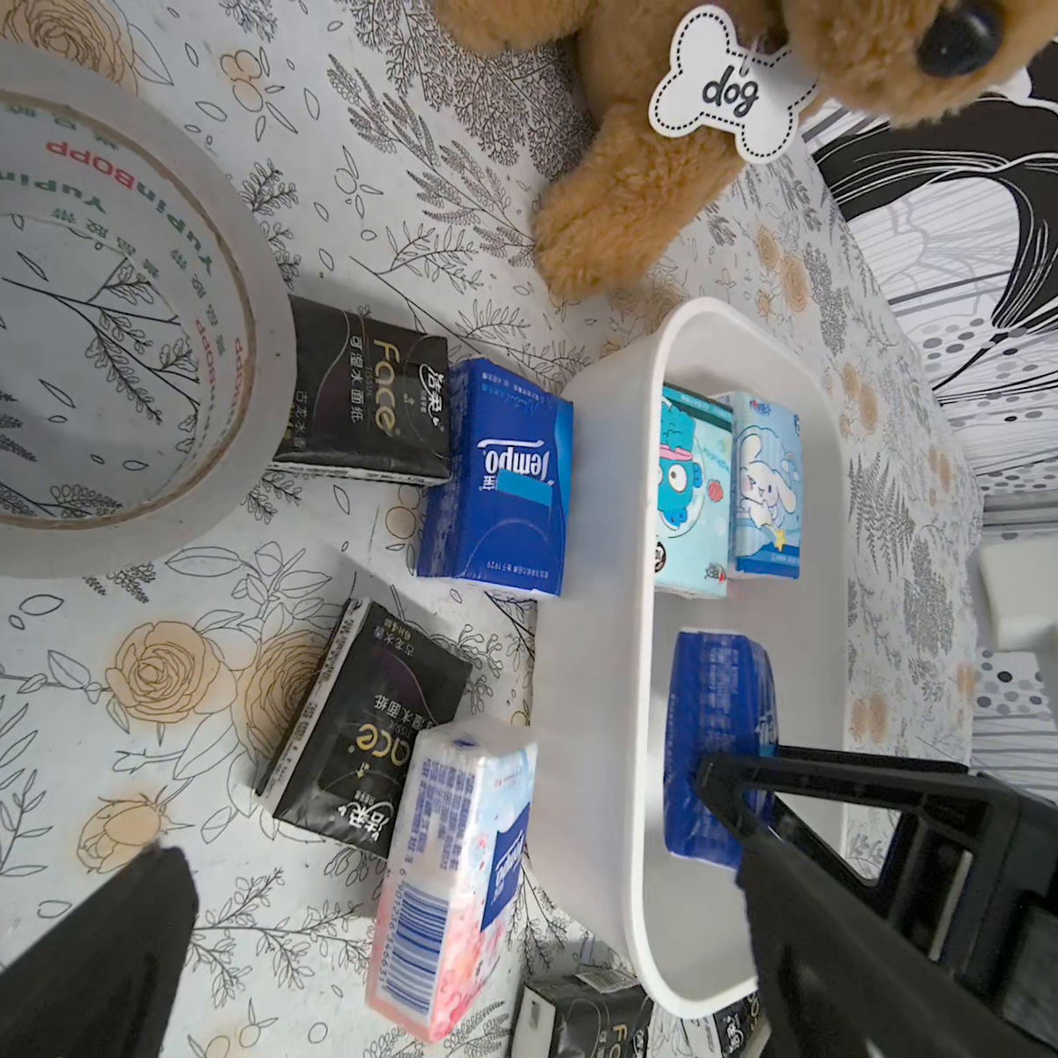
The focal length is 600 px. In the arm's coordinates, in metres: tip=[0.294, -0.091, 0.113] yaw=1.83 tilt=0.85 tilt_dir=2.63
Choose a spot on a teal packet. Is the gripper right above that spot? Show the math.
Teal packet: at (693, 495)
Spot straight below the gripper: (235, 743)
Gap right in the picture ~ 0.146 m
Gap up in the picture ~ 0.075 m
Picture right, in the arm's axes = (cos(yaw), sin(yaw)) = (cos(1.83), sin(1.83)) = (-0.256, 0.967)
Picture up, in the arm's axes = (-sin(yaw), cos(yaw)) = (-0.967, -0.256)
Move = gap right * picture right + gap up * picture up = 0.146 * (-0.256, 0.967) + 0.075 * (-0.967, -0.256) = (-0.110, 0.122) m
Target = tip + move = (0.294, -0.091) + (-0.110, 0.122) = (0.184, 0.031) m
Distance to move = sqrt((-0.110)**2 + 0.122**2) = 0.164 m
Lined up (within 0.02 m)? 0.164 >= 0.02, so no
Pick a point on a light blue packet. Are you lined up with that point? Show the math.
Light blue packet: at (764, 485)
Spot straight below the gripper: (235, 743)
Gap right in the picture ~ 0.198 m
Gap up in the picture ~ 0.083 m
Picture right, in the arm's axes = (cos(yaw), sin(yaw)) = (cos(1.83), sin(1.83)) = (-0.256, 0.967)
Picture up, in the arm's axes = (-sin(yaw), cos(yaw)) = (-0.967, -0.256)
Move = gap right * picture right + gap up * picture up = 0.198 * (-0.256, 0.967) + 0.083 * (-0.967, -0.256) = (-0.131, 0.170) m
Target = tip + move = (0.294, -0.091) + (-0.131, 0.170) = (0.163, 0.079) m
Distance to move = sqrt((-0.131)**2 + 0.170**2) = 0.215 m
Lined up (within 0.02 m)? 0.215 >= 0.02, so no
